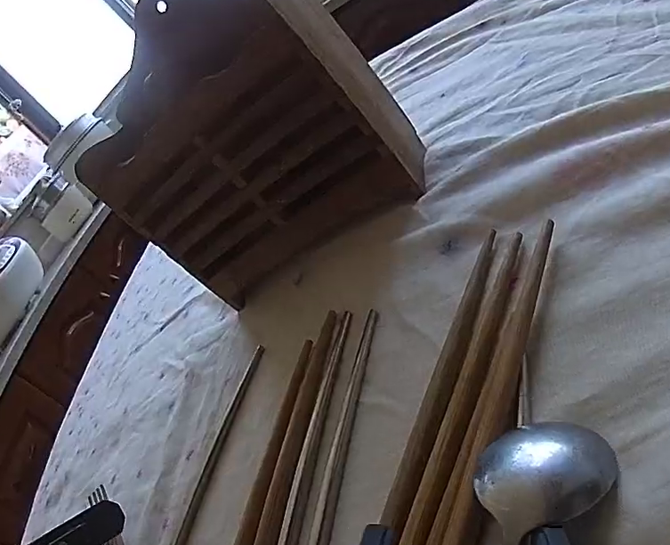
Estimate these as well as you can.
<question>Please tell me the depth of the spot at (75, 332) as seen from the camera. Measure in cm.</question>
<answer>125 cm</answer>
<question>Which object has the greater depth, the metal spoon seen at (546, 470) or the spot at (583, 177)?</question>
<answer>The spot at (583, 177)</answer>
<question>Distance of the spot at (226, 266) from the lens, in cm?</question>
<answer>32 cm</answer>
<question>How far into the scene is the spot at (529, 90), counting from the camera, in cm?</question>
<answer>28 cm</answer>
